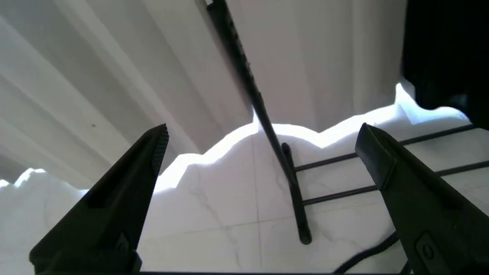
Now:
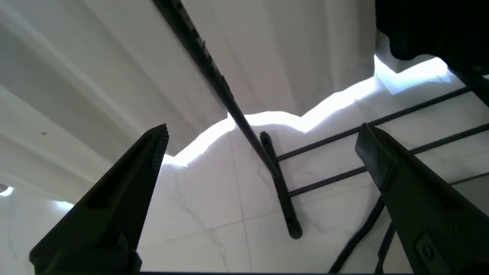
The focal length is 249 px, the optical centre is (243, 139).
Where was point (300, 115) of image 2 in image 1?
[319, 132]
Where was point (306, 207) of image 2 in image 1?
[318, 216]
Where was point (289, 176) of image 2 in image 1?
[304, 186]
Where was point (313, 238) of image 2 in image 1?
[322, 246]
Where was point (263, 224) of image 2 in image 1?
[276, 228]
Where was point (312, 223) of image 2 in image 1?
[323, 232]
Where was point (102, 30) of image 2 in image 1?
[158, 40]
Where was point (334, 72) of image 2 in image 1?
[356, 95]
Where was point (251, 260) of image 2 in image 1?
[262, 259]
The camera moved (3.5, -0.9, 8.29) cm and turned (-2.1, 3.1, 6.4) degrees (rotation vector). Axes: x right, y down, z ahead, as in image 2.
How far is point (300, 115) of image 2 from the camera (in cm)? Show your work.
Match in image 1: (319, 132)
Lens distortion: small
Without the rotation = (319, 132) rotated by (2.1, -3.1, -6.4) degrees = (303, 115)
Parallax in x = 303 - 300 = 3 px, too small to triangulate
Estimated depth ≈ 95.4 cm
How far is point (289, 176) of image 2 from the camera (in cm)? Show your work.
Match in image 1: (304, 186)
Lens distortion: small
Without the rotation = (304, 186) rotated by (2.1, -3.1, -6.4) degrees = (294, 170)
Parallax in y = 170 - 176 = -6 px, too small to triangulate
Estimated depth ≈ 85.7 cm
